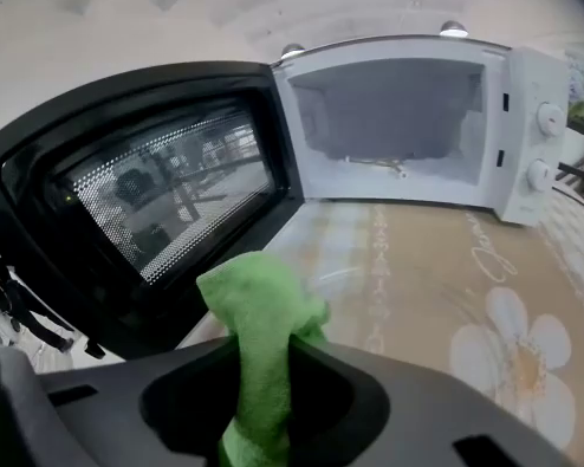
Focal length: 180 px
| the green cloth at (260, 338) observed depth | 90 millimeters |
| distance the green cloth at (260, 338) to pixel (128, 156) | 168 millimeters |
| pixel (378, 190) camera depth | 292 millimeters |
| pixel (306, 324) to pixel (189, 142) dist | 190 millimeters |
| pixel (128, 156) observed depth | 103 millimeters |
